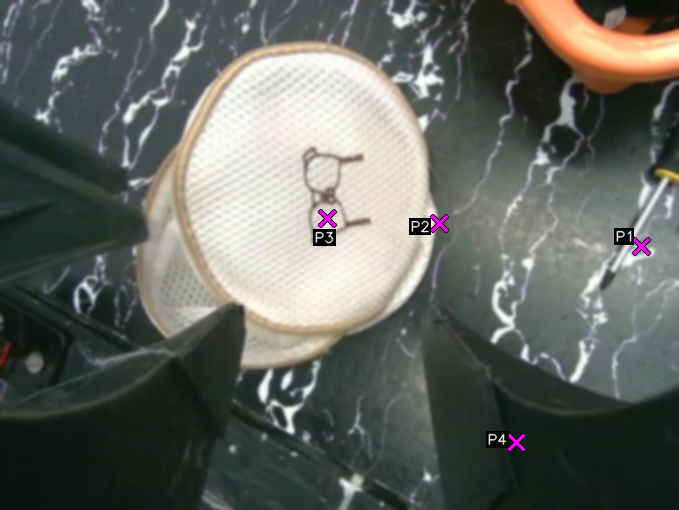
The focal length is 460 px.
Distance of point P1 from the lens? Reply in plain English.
In camera coordinates, point P1 has a depth of 27.0 cm.
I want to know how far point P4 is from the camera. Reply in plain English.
From the viewpoint of this photo, point P4 is 6.5 cm away.
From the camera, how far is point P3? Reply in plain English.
Point P3 has a depth from the camera of 27.0 cm.
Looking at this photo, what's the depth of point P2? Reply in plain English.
Point P2 sits 31.4 cm from the camera.
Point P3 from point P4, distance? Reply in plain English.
The vector from point P3 to point P4 has a length of 21.3 cm.
